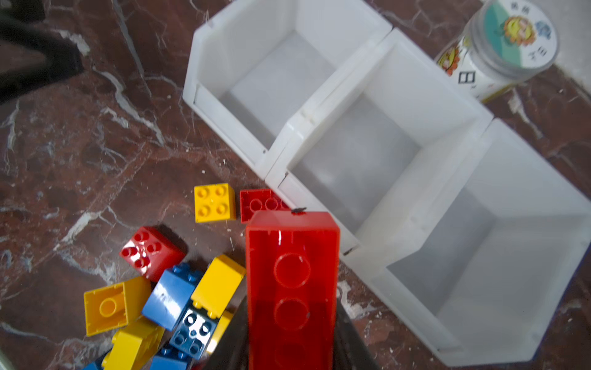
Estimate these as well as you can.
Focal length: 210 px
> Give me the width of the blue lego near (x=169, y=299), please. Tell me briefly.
Best guess: 3.3 centimeters.
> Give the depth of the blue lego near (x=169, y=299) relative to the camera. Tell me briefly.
18.4 centimeters from the camera.
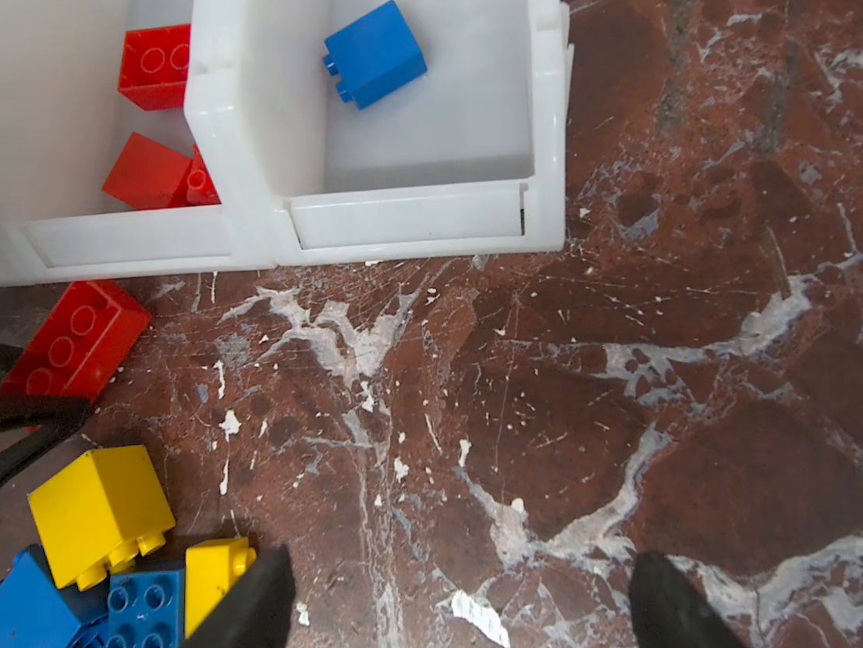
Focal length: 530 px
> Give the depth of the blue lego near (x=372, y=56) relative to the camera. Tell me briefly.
24.9 centimeters from the camera.
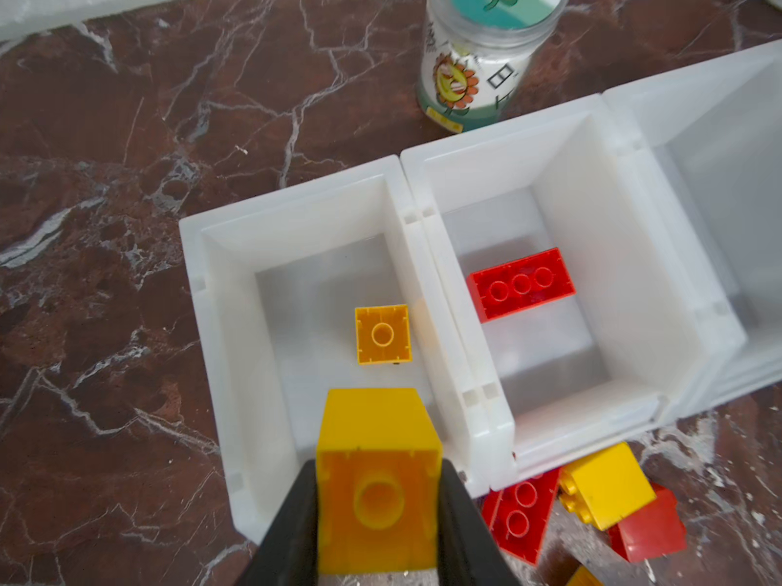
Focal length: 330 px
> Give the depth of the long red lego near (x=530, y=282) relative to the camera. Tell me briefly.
21.8 centimeters from the camera.
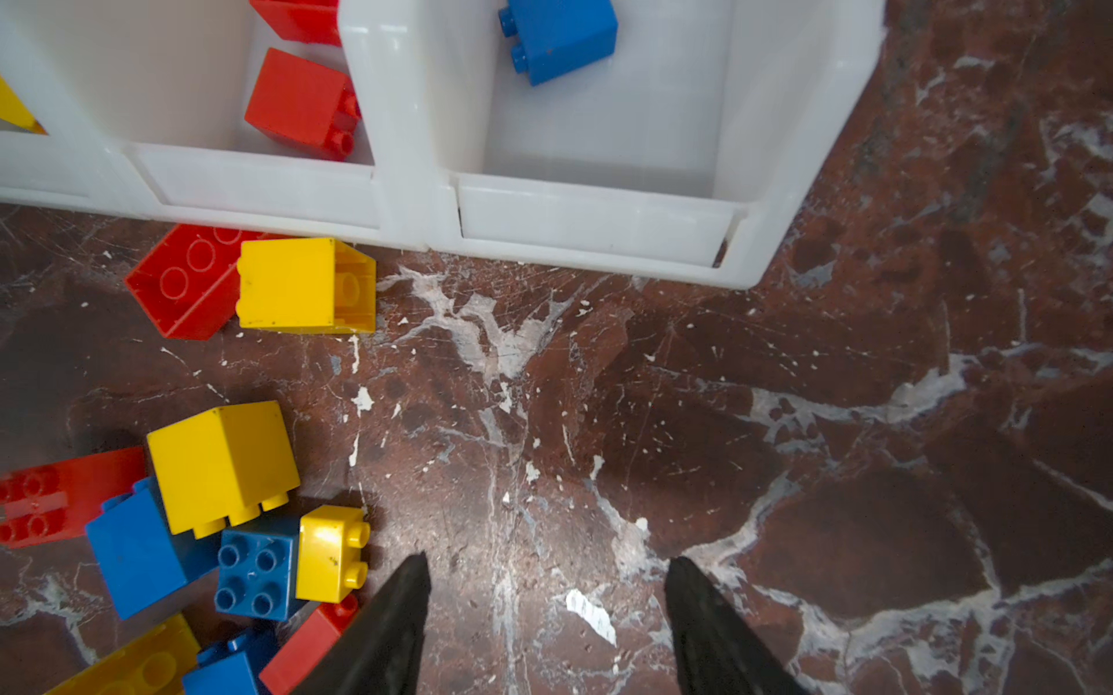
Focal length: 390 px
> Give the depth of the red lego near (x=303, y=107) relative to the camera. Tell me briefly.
16.6 centimeters from the camera.
